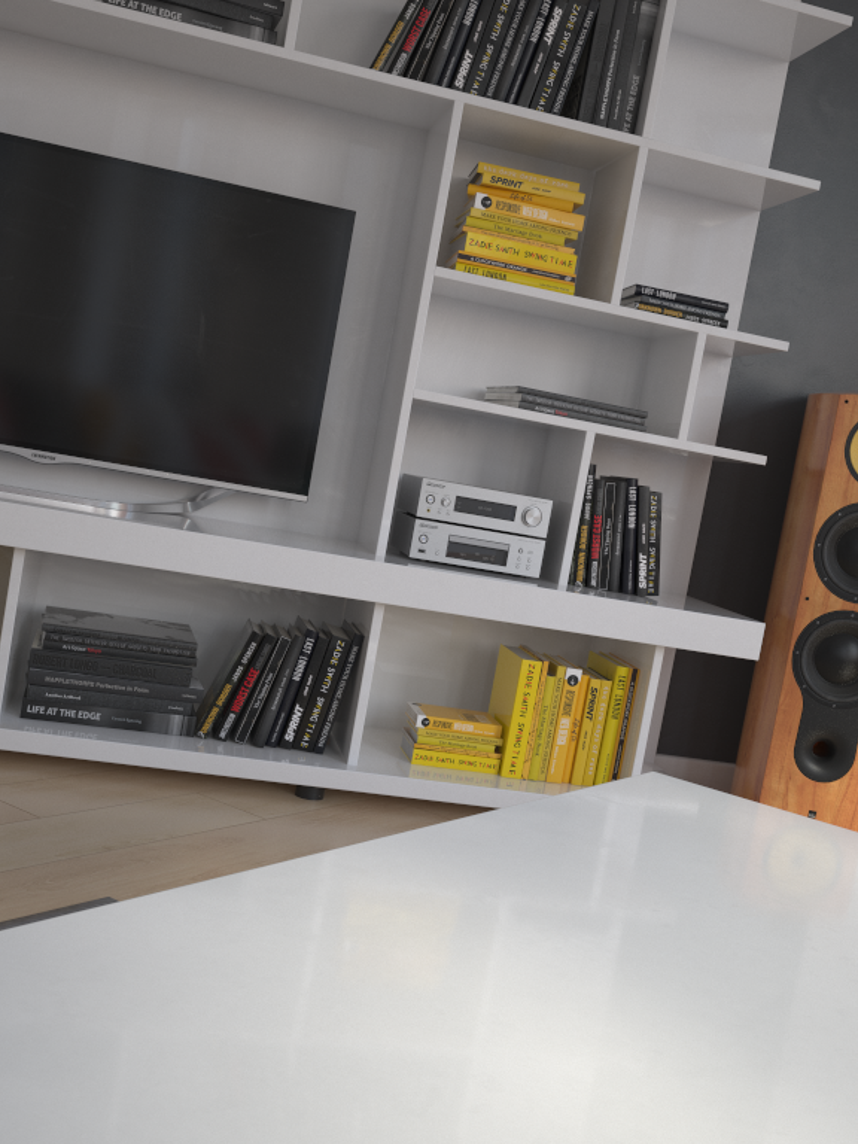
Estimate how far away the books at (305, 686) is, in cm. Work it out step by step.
Edge pixels: (326, 626), (285, 747)
Physical span ≈ 26.9 cm
Span in the image = √((326 − 285)² + (747 − 626)²) = 128 px
Focal length ≈ 1320 px
Distance = focal length × physical span / span in the image = 1320 × 26.9 / 128 = 277.4 cm
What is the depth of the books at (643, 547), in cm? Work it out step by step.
Edge pixels: (644, 484), (639, 595)
Physical span ≈ 25.0 cm
Span in the image = √((644 − 639)² + (595 − 484)²) = 111 px
Distance = focal length × physical span / span in the image = 1320 × 25.0 / 111 = 297.3 cm
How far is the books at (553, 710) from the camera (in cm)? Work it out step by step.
Edge pixels: (555, 658), (550, 781)
Physical span ≈ 26.9 cm
Span in the image = √((555 − 550)² + (781 − 658)²) = 123 px
Distance = focal length × physical span / span in the image = 1320 × 26.9 / 123 = 288.7 cm
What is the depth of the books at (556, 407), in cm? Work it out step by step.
Edge pixels: (485, 390), (644, 420)
Physical span ≈ 36.0 cm
Span in the image = √((644 − 485)² + (420 − 390)²) = 162 px
Distance = focal length × physical span / span in the image = 1320 × 36.0 / 162 = 293.3 cm
